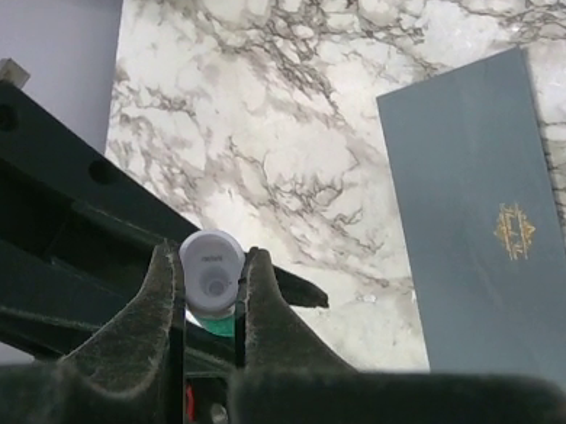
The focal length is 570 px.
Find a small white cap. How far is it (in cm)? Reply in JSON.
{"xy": [209, 253], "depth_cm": 14.0}
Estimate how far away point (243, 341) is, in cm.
8.6
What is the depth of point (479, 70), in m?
0.366
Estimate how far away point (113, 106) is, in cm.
74.1
